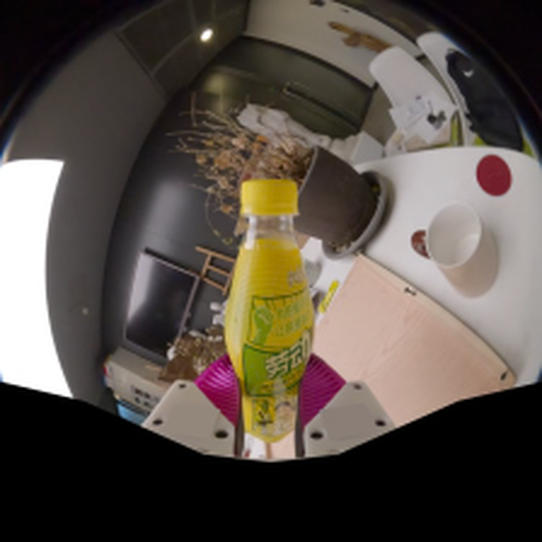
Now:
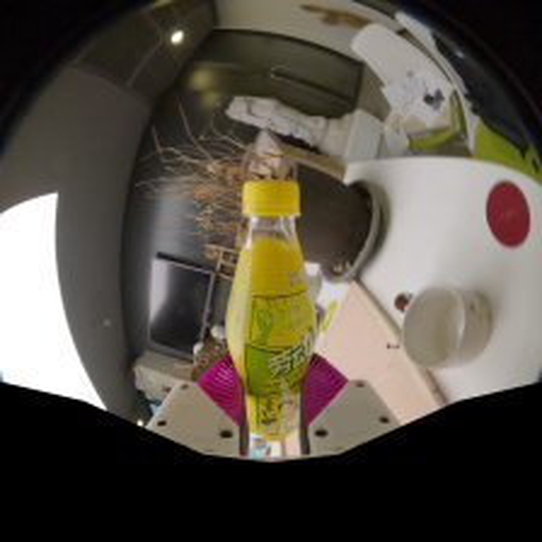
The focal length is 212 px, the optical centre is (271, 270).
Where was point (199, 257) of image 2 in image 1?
[186, 258]
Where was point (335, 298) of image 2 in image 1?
[337, 277]
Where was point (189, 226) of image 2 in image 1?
[183, 224]
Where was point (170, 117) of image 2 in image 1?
[182, 115]
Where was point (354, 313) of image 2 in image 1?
[360, 284]
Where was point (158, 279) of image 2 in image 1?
[142, 275]
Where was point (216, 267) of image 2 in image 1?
[202, 271]
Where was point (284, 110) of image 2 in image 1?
[292, 124]
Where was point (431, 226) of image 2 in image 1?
[433, 196]
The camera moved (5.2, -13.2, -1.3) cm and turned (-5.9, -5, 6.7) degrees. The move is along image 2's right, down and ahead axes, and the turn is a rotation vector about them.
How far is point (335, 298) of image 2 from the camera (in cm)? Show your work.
Same point in image 1: (337, 277)
Lens distortion: small
Corrected for the turn = (337, 277) rotated by (5.9, 5, -6.7) degrees = (357, 246)
Parallax in y = 246 - 298 = -52 px
Pixels from centre = 246 - 270 = -24 px
Depth = (focal length * move down - pixels from centre * move ahead) / parallax = (212 * (-13.2) - (-24) * (-1.3)) / (-52) = (-2798.4 - 31.2) / (-52) = -2829.6 / (-52) = 54.4 cm
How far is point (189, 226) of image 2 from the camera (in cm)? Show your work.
Same point in image 1: (183, 224)
Lens distortion: too large to triangulate
Estimated depth ≈ 247.9 cm
